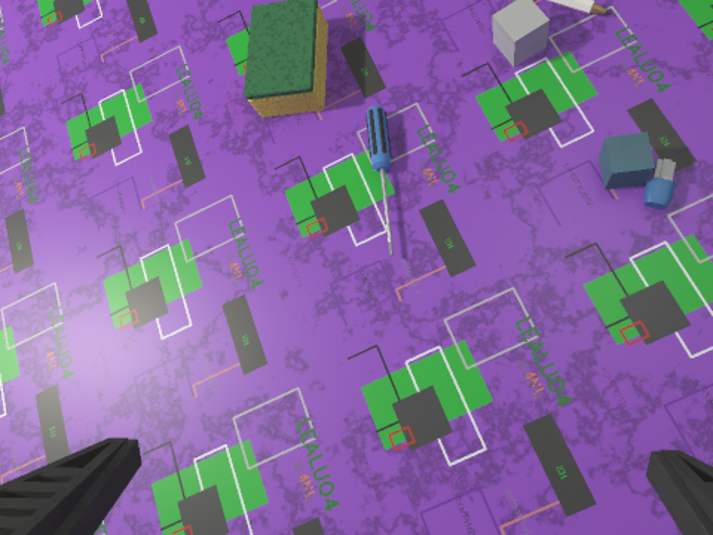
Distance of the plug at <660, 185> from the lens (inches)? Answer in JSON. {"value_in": 13.1}
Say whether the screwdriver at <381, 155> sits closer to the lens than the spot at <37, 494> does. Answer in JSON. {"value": false}
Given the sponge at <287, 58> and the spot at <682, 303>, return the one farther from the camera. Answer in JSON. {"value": "sponge at <287, 58>"}
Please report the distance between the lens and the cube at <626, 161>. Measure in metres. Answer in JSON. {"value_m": 0.329}
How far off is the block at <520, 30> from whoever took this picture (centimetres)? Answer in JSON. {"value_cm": 37.2}
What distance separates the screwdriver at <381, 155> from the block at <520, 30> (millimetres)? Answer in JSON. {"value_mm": 138}
